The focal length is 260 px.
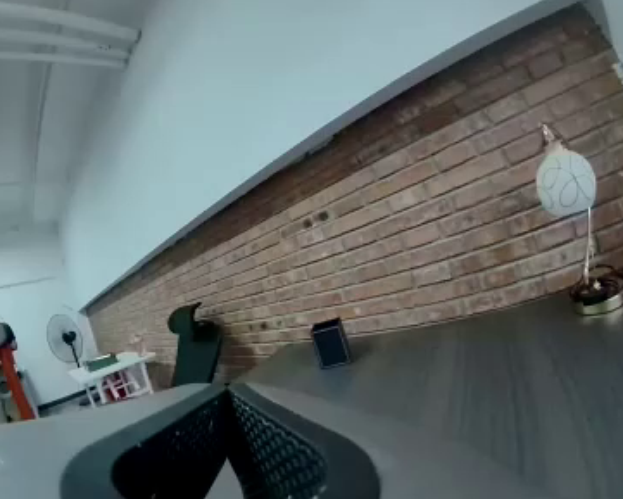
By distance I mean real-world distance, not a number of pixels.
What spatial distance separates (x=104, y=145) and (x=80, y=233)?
147.0cm

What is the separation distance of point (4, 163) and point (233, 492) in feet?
12.62

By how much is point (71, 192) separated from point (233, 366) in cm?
321.8

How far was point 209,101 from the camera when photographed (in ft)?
3.19

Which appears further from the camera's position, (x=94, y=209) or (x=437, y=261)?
(x=94, y=209)

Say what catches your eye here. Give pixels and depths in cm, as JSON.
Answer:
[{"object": "pen holder", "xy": [330, 342], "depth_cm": 72.6}]

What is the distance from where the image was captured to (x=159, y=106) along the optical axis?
115.7cm

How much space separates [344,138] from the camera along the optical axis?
0.87m

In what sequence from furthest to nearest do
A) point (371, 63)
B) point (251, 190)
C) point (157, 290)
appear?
point (157, 290) → point (251, 190) → point (371, 63)

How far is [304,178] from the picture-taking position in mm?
966

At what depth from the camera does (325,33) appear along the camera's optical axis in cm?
69.5

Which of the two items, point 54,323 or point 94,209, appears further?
point 54,323

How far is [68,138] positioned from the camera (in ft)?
6.30

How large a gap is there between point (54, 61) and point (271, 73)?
149.0 cm

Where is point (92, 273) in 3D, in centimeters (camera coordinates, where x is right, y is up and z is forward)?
(-240.8, -26.6, 221.3)

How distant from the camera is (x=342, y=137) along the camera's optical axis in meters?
0.87

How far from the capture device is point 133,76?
1.27 m

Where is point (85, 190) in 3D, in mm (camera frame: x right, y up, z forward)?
(-2315, 664, 2022)
